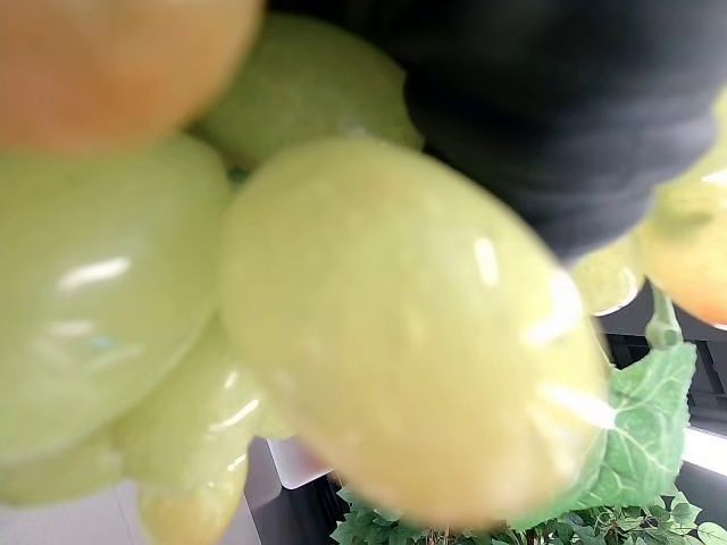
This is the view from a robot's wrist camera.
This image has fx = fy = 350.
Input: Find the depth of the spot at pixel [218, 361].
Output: About 6.8 cm.
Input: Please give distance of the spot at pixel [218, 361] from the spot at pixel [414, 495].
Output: About 4.4 cm.
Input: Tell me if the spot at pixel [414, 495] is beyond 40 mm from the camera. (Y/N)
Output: Y.
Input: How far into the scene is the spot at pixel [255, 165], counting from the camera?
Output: About 6.4 cm.
